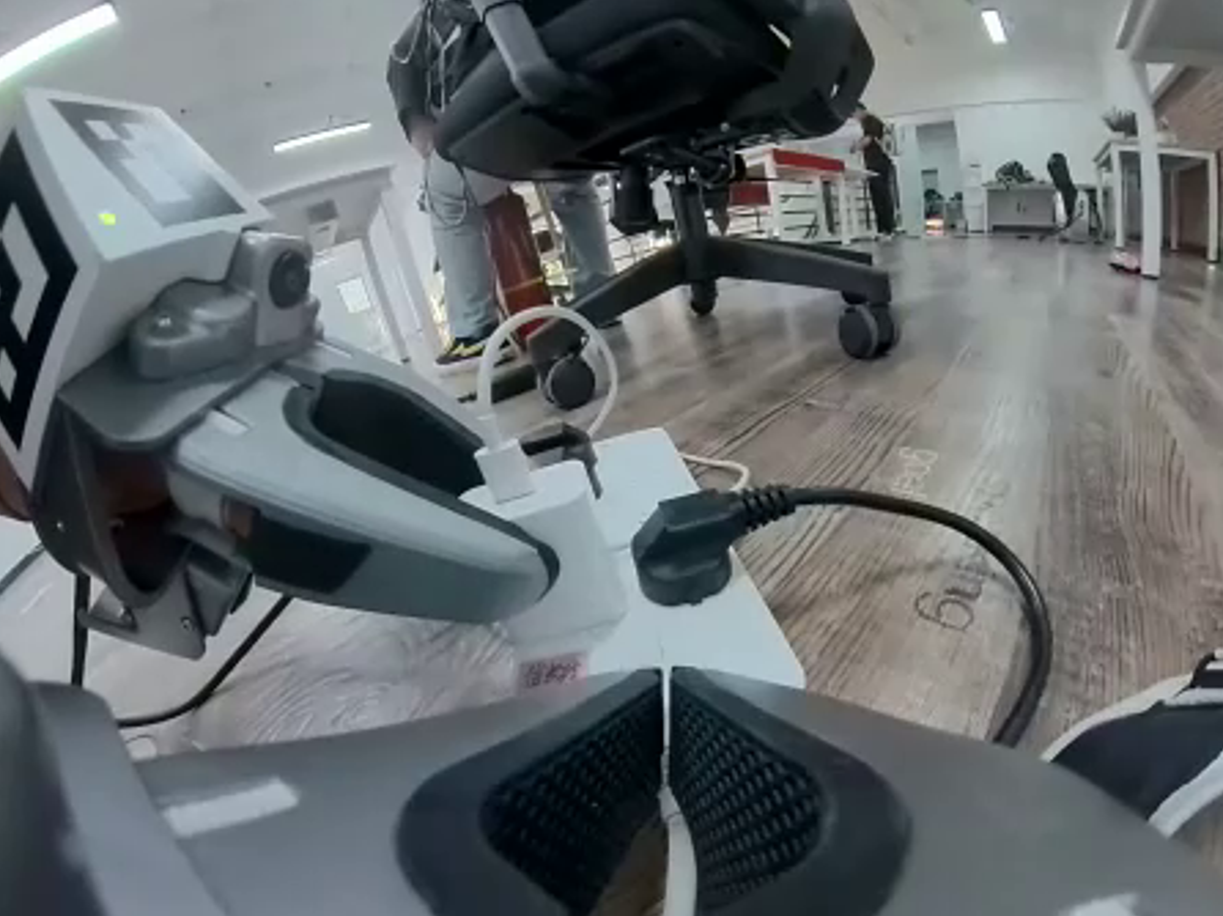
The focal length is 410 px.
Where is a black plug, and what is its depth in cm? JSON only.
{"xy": [684, 544], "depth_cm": 13.4}
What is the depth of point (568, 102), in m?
0.384
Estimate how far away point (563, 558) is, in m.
0.127
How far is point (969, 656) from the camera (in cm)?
12.4
